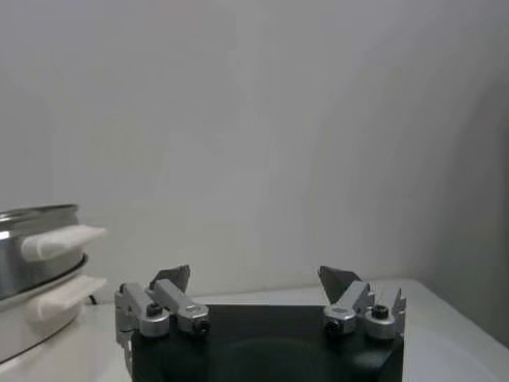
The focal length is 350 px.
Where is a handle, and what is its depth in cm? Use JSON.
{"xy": [45, 246], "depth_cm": 31.8}
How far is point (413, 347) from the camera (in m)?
0.377
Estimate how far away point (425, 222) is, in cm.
63.0
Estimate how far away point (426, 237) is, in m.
0.632
